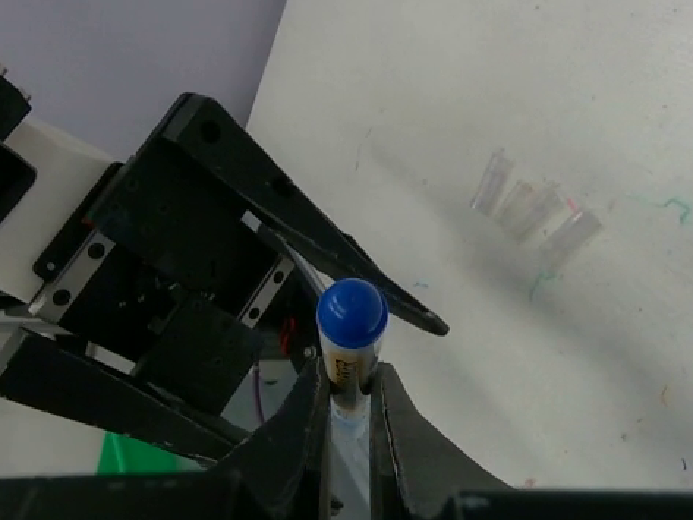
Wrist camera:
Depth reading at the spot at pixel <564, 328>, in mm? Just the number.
334
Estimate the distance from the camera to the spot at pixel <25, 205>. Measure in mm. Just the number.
193
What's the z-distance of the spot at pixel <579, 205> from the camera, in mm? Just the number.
331
